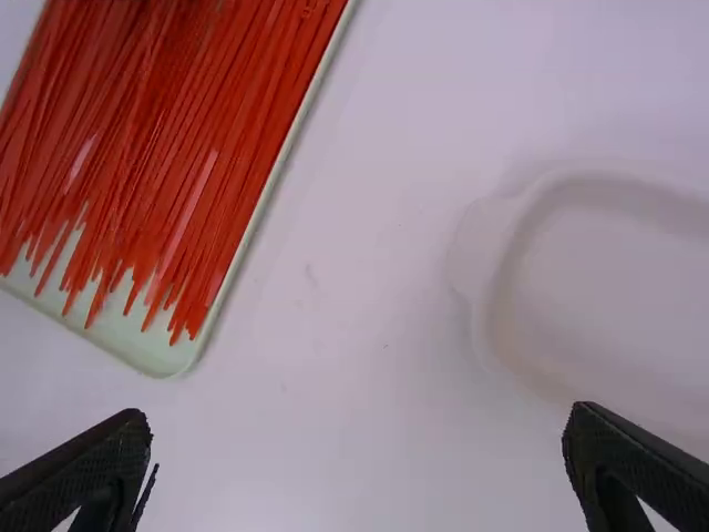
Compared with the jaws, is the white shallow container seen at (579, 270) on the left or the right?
Right!
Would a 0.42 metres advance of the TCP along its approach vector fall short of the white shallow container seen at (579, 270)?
no
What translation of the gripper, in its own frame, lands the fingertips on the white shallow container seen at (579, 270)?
Right by 0.140 metres, down by 0.046 metres, forward by 0.176 metres
